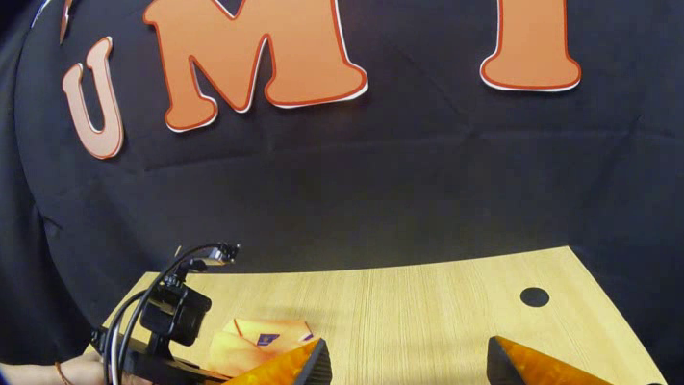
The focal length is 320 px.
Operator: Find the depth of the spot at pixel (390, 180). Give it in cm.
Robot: I'd estimate 49.1 cm.
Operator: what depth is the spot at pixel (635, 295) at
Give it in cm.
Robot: The spot at pixel (635, 295) sits about 38.9 cm away.
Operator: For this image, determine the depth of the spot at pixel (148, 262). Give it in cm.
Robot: Approximately 73.7 cm.
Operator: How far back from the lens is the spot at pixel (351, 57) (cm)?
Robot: The spot at pixel (351, 57) sits about 39.0 cm away.
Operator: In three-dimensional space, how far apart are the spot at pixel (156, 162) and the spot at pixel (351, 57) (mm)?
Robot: 443 mm
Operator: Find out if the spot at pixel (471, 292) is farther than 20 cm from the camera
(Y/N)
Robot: Y
